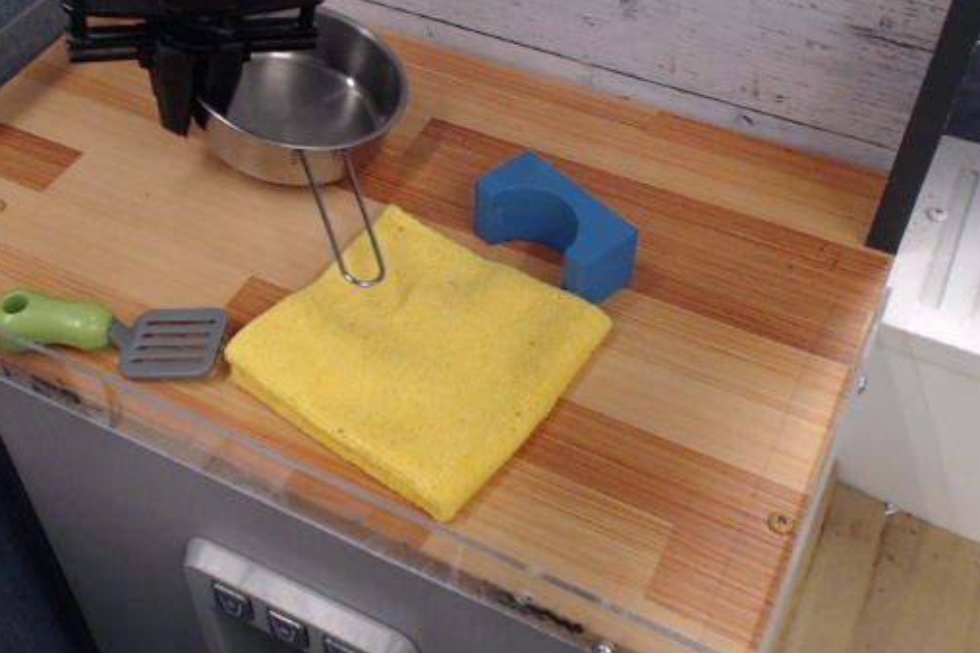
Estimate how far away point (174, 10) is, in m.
0.446
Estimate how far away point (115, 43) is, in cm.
45.7
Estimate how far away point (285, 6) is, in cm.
46.6
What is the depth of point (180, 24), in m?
0.471
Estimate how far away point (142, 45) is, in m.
0.462
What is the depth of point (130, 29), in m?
0.462
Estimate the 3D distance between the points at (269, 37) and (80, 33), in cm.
7.5
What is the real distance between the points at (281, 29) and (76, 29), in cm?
8.2
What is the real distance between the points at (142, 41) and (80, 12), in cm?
2.9
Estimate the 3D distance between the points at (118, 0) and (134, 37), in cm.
1.9
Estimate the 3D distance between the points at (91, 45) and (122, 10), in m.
0.022
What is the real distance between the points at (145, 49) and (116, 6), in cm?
2.6
